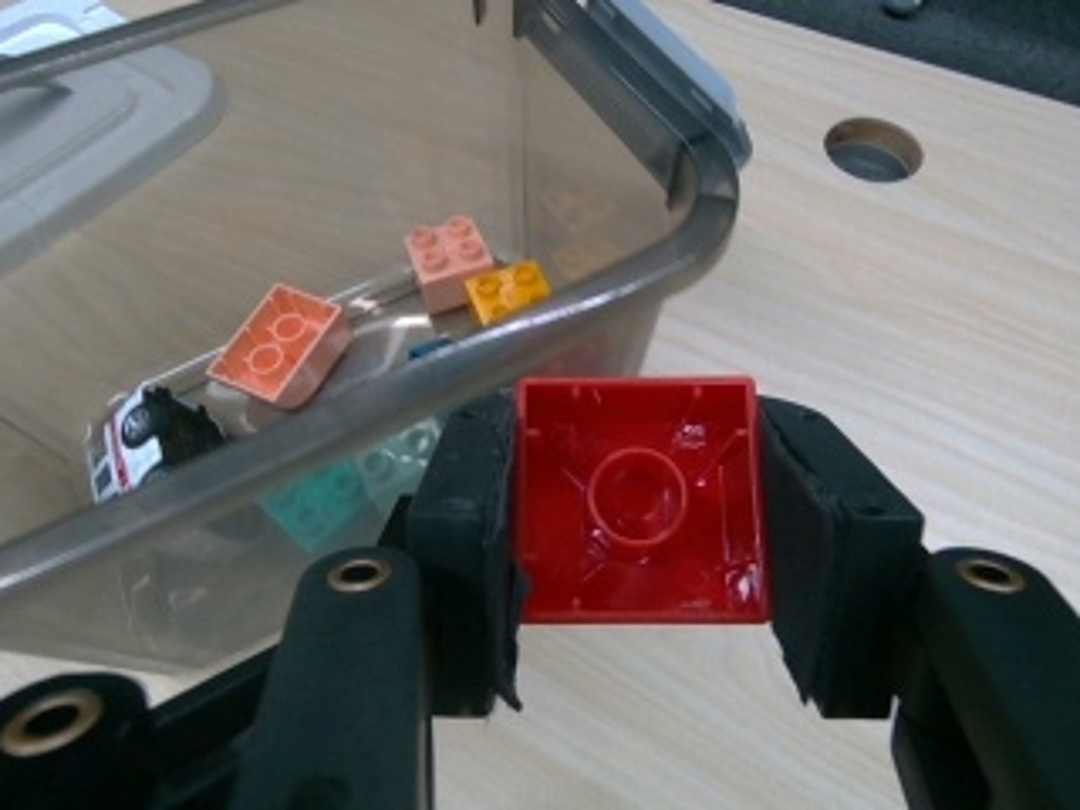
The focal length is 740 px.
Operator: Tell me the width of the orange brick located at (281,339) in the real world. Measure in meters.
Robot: 0.039 meters
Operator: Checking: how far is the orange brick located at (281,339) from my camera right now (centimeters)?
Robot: Roughly 28.7 centimeters.
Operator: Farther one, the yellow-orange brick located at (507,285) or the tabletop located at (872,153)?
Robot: The tabletop, it's more distant.
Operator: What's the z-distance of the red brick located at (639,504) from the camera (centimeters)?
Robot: Maybe 9.8 centimeters.
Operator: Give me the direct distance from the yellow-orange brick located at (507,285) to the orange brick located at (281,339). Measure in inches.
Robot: About 3.6 inches.
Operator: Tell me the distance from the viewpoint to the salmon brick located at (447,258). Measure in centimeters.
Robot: Close to 30.9 centimeters.
